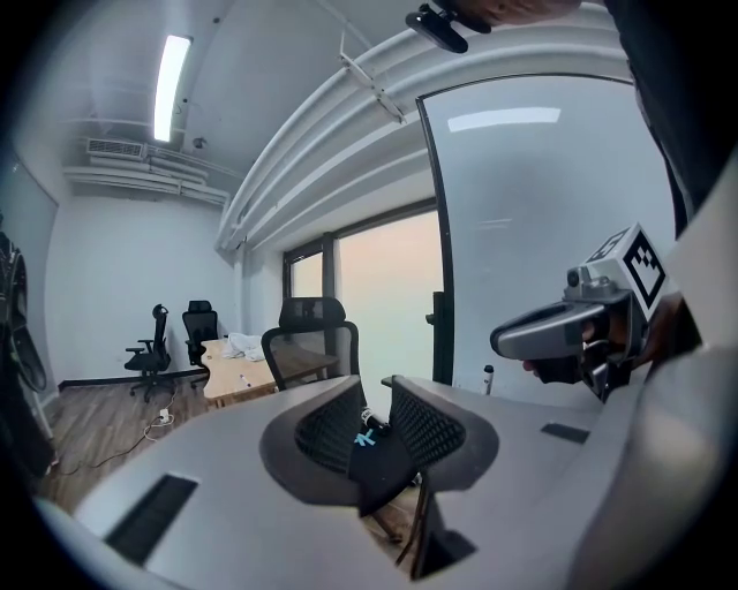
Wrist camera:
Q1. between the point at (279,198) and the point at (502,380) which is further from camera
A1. point at (279,198)

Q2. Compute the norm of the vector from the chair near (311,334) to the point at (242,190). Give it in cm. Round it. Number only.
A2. 120

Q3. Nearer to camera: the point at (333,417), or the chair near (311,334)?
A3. point at (333,417)

